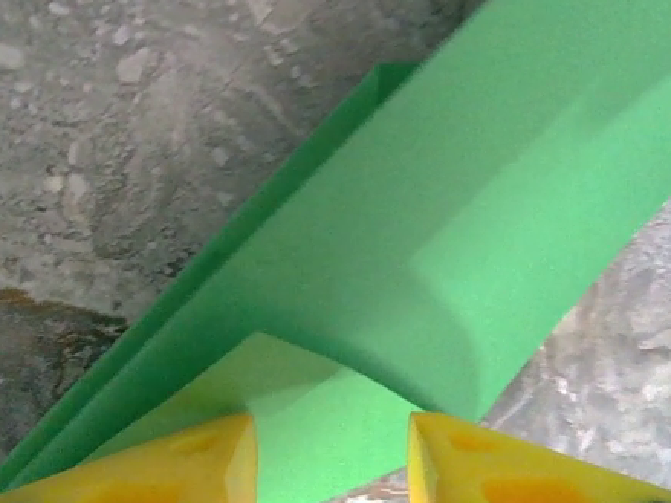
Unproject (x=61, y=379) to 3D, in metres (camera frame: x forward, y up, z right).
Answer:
(0.091, -0.020, -0.042)

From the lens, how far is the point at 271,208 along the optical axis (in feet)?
0.317

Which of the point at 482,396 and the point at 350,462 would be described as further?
the point at 482,396

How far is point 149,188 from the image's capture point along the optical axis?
3.42 inches

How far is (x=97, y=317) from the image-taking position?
0.090 m

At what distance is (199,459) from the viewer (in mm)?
75

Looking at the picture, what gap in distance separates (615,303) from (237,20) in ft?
0.431

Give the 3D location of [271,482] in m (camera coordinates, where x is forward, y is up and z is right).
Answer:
(0.113, -0.043, -0.012)

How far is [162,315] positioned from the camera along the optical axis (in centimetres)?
9.4

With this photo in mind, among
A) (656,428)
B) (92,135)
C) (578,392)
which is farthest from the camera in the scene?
(656,428)

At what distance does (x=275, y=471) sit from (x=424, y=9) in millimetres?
86

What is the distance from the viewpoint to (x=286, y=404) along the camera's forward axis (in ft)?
0.336

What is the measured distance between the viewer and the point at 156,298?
0.309ft

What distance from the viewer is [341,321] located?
0.334 feet

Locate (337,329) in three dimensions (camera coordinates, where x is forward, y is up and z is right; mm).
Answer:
(102, -13, 0)

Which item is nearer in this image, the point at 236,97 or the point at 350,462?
the point at 236,97

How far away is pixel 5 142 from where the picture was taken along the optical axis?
0.075 metres

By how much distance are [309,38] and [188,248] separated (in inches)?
1.48

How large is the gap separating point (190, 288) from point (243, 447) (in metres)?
0.027

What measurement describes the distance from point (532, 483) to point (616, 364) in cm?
12.3

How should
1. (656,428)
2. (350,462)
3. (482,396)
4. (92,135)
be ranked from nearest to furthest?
(92,135) < (350,462) < (482,396) < (656,428)

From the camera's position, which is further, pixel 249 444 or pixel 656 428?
pixel 656 428

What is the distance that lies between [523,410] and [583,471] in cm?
9.4
